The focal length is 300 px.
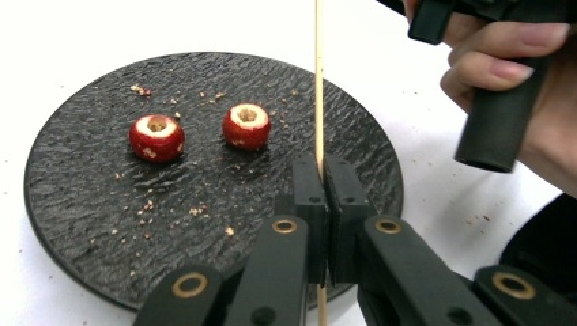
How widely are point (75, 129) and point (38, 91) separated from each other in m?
0.08

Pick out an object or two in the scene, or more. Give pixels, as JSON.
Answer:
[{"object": "thin wooden skewer", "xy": [317, 82]}]

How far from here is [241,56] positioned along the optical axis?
250 mm

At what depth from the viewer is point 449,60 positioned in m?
0.15

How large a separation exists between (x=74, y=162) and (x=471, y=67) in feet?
0.65

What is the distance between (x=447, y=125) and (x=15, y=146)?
32.9 cm

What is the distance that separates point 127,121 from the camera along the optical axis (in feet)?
0.61

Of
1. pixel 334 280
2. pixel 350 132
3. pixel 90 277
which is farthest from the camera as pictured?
pixel 350 132

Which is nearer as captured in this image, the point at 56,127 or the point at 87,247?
the point at 87,247

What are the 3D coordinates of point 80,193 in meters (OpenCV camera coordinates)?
(-0.101, 0.015, 0.142)

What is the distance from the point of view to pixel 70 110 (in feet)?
0.56

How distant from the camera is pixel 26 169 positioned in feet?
0.46

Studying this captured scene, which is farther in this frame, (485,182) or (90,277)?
(485,182)

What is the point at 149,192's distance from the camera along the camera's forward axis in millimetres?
157

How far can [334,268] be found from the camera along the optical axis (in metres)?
0.08

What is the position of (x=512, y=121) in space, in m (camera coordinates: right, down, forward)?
(0.095, -0.018, 0.124)

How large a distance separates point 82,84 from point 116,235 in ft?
0.49

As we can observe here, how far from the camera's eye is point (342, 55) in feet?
1.11
